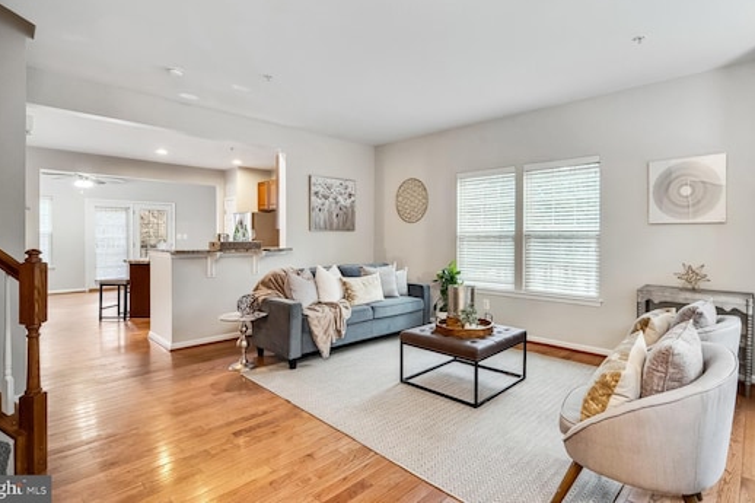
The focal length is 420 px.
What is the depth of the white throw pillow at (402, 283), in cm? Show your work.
Edges: (401, 268), (401, 295)
Real size ≈ 34.1 cm
Size in the image = 295 - 268 = 27 px
Depth = focal length × real size / size in the image = 420 × 34.1 / 27 = 530.4 cm
